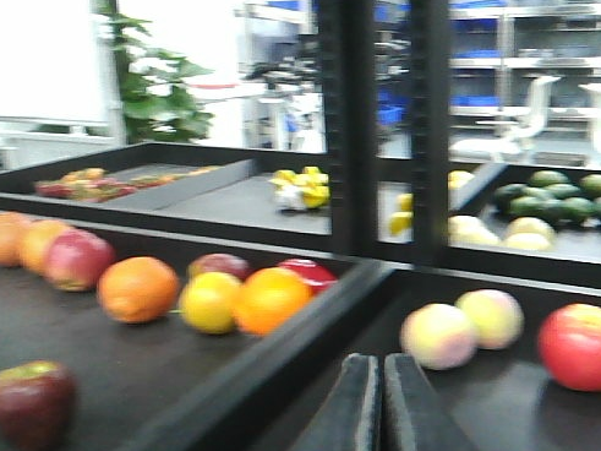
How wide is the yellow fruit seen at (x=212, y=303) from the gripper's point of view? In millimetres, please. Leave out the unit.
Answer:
69
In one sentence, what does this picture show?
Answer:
Assorted fruits, or realistic copies of them, lie in dark, black-edged display bins with black upright posts, with a leafy plant, white chairs and shelves blurred in the background.
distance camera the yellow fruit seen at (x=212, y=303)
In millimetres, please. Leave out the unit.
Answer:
777
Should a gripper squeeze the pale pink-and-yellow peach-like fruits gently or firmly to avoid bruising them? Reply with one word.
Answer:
Gently
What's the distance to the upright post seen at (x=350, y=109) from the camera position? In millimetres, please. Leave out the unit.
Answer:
864
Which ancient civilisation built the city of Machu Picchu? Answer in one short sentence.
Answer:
The Inca built Machu Picchu.
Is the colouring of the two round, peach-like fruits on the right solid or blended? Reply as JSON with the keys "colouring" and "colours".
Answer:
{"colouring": "blended", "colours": ["pale yellow", "pink"]}
